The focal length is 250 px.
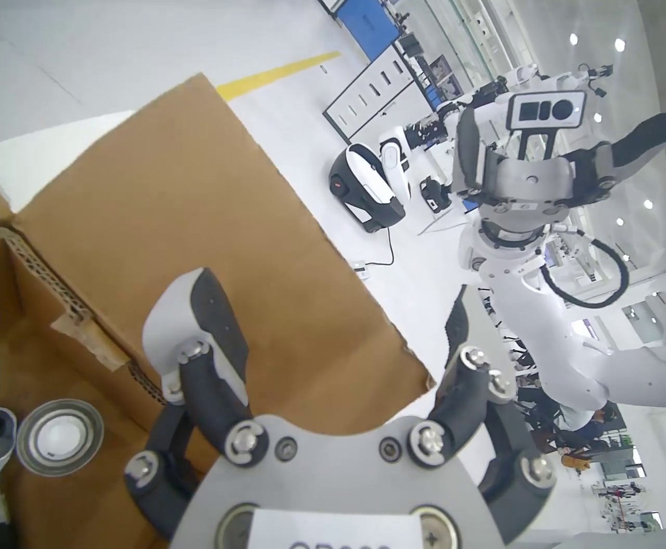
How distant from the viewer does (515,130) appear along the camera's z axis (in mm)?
240

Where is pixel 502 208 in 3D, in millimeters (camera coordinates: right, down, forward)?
(146, -60, 219)

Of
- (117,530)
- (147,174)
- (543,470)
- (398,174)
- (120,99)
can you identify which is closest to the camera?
(543,470)

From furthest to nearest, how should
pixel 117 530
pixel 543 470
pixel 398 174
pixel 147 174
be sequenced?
pixel 398 174 > pixel 117 530 > pixel 147 174 > pixel 543 470

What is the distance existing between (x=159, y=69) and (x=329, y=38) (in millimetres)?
3940

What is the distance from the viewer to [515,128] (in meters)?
0.24

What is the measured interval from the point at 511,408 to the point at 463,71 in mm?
8701

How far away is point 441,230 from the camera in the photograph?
4.02 meters

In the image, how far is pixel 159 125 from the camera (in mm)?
124

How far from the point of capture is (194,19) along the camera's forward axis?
1.55m

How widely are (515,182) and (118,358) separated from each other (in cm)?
30.2

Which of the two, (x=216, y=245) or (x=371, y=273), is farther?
(x=371, y=273)

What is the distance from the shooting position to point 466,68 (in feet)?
20.42

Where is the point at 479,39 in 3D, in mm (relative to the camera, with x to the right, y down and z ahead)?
(3526, -5966, 5784)

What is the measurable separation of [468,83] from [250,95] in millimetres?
7239

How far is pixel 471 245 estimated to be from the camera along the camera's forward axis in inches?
12.72

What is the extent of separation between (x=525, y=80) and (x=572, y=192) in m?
2.19

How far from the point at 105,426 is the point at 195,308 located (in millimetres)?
237

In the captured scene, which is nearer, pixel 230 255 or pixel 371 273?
pixel 230 255

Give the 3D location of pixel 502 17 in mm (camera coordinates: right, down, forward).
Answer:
(3939, -6254, 5346)

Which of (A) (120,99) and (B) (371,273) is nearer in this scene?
(A) (120,99)

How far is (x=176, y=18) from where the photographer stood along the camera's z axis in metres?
1.42

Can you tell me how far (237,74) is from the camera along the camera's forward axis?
1675 mm
